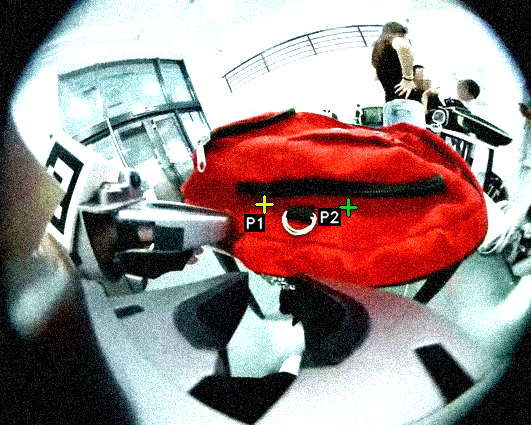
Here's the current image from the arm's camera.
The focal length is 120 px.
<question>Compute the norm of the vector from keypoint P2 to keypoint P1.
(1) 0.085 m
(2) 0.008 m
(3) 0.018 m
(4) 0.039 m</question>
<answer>(1) 0.085 m</answer>
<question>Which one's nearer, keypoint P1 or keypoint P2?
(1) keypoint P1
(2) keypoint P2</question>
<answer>(2) keypoint P2</answer>
